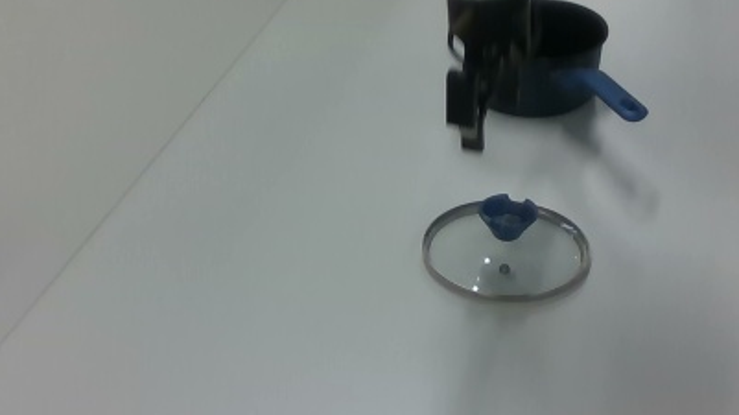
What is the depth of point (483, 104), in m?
1.060
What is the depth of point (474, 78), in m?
1.020
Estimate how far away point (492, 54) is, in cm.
105.0
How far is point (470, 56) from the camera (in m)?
1.039
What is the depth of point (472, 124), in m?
1.047
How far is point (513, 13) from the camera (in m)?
1.008
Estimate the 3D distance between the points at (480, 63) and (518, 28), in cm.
4.6
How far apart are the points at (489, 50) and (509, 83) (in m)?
0.109
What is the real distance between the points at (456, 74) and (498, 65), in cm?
5.2
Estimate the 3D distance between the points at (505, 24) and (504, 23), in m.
0.004
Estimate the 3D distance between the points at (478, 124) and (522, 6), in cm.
11.7
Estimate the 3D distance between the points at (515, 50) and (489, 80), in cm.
4.7
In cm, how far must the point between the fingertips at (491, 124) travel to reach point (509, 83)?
4.8
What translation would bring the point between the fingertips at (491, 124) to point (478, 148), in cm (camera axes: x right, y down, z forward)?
-2.0, 2.7, -3.8
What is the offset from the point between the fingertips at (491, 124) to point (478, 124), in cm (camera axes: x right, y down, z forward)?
-2.5, 0.7, -6.6
